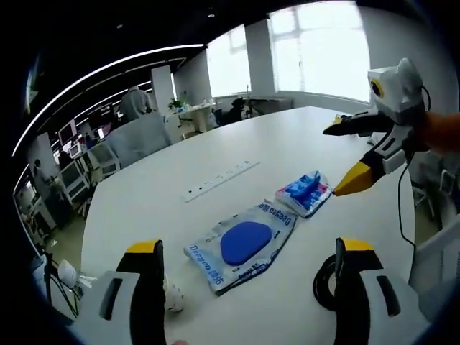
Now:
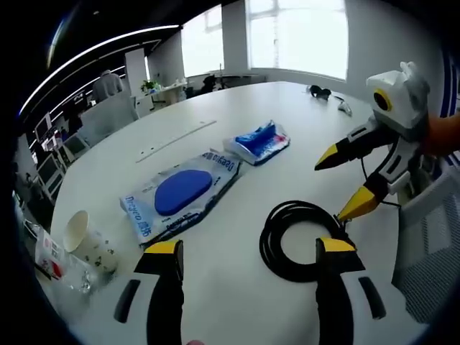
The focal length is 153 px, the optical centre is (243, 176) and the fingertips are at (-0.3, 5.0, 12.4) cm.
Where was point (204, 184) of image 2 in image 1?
[266, 237]
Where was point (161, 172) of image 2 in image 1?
[221, 222]
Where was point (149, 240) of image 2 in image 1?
[223, 287]
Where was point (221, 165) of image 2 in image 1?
[279, 219]
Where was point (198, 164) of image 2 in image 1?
[256, 216]
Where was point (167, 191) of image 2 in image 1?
[231, 242]
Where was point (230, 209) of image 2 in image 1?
[290, 259]
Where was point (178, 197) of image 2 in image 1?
[244, 248]
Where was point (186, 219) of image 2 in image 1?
[255, 269]
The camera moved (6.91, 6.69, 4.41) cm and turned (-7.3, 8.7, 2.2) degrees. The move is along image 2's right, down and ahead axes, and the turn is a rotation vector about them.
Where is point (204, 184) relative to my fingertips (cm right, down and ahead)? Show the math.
Same point in image 1: (266, 237)
Lens distortion: too large to triangulate
Depth by eye ≈ 24.4 cm
Right of the camera ≈ -6.5 cm
Down from the camera ≈ 1.2 cm
From the fingertips = (right, down, depth) − fingertips = (-6.5, 1.2, 24.4) − (-0.3, 5.0, 12.4) = (-6.2, -3.8, 12.0) cm
Between the fingers? no
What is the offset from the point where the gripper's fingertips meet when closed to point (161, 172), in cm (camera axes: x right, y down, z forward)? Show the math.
Same point in image 1: (221, 222)
Lens distortion: too large to triangulate
Depth by eye ≈ 26.4 cm
Right of the camera ≈ -16.0 cm
Down from the camera ≈ -0.8 cm
From the fingertips = (right, down, depth) − fingertips = (-16.0, -0.8, 26.4) − (-0.3, 5.0, 12.4) = (-15.7, -5.8, 14.0) cm
Between the fingers? no
